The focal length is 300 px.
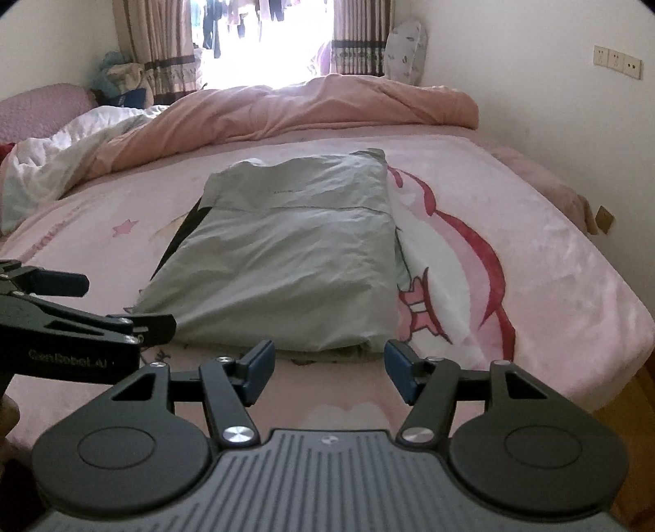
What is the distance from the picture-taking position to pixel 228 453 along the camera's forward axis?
0.165 ft

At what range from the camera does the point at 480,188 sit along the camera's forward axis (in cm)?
48.6

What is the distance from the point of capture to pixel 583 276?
31.3 cm

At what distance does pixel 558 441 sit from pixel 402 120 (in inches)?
40.04

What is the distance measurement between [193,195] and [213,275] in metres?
0.281

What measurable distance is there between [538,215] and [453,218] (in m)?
0.175

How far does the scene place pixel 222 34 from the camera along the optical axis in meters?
2.306

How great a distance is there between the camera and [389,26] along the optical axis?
1.960 metres

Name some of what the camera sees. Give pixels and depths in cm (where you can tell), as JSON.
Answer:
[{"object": "crumpled pink duvet", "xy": [307, 111], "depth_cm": 82.8}, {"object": "white duvet", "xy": [52, 164]}, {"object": "bright window", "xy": [266, 36]}, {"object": "wall", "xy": [532, 102], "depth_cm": 103.2}]

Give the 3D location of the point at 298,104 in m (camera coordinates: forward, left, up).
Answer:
(0.838, 0.088, 0.532)

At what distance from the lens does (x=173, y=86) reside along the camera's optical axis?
185.6cm

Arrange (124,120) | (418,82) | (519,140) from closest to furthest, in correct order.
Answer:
(124,120)
(519,140)
(418,82)

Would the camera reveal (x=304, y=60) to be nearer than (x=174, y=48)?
No

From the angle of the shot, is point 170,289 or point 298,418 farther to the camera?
point 170,289

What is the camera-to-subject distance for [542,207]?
17.19 inches

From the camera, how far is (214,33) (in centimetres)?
222.6

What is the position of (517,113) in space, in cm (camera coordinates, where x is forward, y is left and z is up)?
(116.3, -96.9, 82.4)

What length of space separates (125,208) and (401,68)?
249.6 cm
